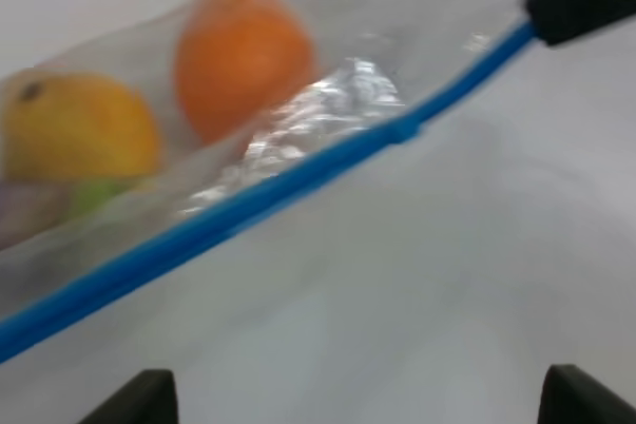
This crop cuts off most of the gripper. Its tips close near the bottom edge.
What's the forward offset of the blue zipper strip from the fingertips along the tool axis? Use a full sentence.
Along the gripper's pointing direction, the blue zipper strip lies ahead of the fingertips by 7.5 cm.
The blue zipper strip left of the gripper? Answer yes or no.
Yes.
